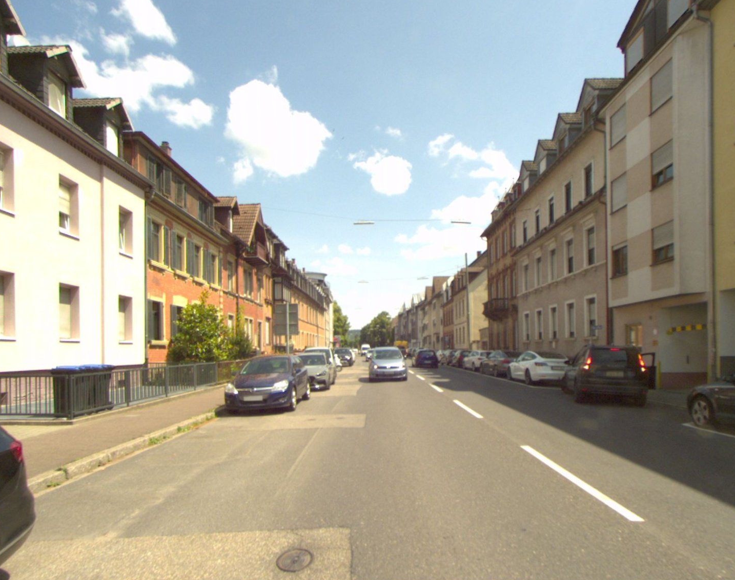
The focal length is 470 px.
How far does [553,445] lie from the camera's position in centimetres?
749

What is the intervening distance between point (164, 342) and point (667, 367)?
63.9ft

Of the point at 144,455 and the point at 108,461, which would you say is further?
the point at 144,455

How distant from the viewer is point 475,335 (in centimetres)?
5238

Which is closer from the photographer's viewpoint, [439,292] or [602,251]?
[602,251]

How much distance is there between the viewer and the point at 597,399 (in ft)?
41.2

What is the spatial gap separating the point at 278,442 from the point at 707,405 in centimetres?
806

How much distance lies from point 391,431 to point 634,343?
1422 centimetres

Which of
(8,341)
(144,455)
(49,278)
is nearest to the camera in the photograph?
(144,455)

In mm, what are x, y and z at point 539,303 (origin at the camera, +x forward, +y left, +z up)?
(29043, -10766, -948)

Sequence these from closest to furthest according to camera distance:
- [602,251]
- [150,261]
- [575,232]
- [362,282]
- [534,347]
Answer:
[150,261] < [602,251] < [575,232] < [534,347] < [362,282]

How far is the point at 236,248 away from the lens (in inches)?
1173

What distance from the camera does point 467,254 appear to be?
167ft

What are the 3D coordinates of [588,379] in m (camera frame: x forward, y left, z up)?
(12.07, -5.86, -2.39)

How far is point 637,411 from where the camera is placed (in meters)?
11.9

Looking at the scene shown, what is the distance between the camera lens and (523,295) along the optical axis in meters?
32.2

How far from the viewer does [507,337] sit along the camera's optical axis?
121ft

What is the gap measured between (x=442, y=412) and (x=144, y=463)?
22.5ft

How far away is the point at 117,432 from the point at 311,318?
49736 millimetres

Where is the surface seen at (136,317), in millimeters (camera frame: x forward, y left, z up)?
(17246, 8467, -1056)

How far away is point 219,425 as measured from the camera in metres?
10.5

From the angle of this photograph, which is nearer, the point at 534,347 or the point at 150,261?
the point at 150,261

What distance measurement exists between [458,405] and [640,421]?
4358 mm
